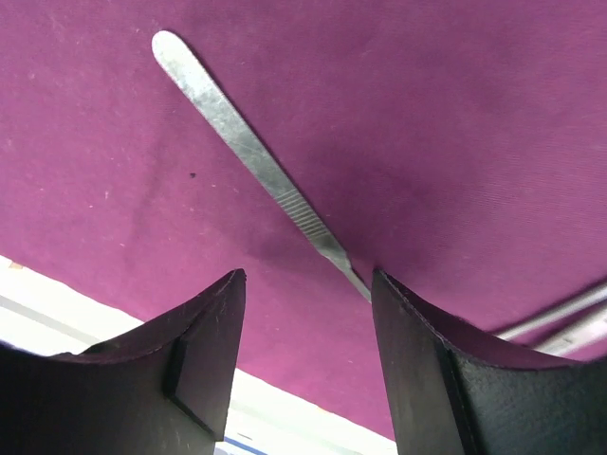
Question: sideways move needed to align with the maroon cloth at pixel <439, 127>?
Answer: 38mm right

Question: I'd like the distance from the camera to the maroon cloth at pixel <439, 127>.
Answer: ~105mm

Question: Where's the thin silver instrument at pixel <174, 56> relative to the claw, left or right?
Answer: Left

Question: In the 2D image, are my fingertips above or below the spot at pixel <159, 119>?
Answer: Below

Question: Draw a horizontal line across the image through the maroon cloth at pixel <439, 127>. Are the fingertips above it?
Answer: No

